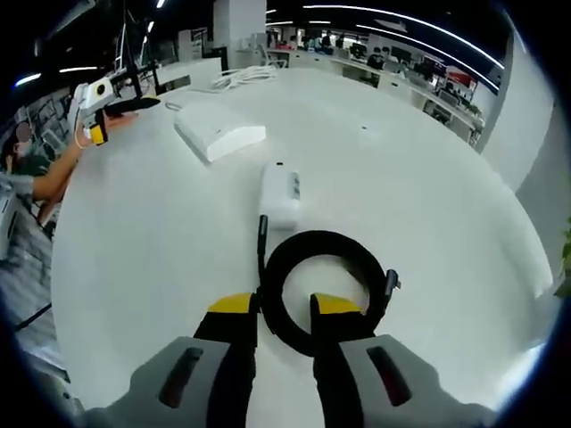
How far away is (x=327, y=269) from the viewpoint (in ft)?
0.479

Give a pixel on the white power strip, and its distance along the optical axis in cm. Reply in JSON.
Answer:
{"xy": [219, 130], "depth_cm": 22.8}

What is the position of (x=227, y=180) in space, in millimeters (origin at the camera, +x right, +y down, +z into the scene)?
(-67, -40, 215)

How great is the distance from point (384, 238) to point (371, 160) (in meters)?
0.135

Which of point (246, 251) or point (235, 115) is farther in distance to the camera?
point (235, 115)

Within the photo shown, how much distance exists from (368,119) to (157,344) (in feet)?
1.678

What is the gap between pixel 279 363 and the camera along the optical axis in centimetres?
10.5

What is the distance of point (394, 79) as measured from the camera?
4.670 ft

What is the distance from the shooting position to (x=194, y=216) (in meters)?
0.185

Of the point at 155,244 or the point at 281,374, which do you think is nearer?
the point at 281,374

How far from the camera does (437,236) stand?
17.2 centimetres

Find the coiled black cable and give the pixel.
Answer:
[368, 265]

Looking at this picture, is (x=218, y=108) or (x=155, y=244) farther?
(x=218, y=108)

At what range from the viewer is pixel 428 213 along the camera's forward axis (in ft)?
0.637

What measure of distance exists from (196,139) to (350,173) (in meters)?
0.218

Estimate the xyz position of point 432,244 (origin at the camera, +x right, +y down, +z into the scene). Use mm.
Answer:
(171, 36, 166)

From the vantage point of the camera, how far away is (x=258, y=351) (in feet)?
0.361

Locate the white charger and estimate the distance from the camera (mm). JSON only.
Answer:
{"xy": [281, 194], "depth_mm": 145}

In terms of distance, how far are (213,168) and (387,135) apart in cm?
33.2

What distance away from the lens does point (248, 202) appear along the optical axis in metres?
0.196
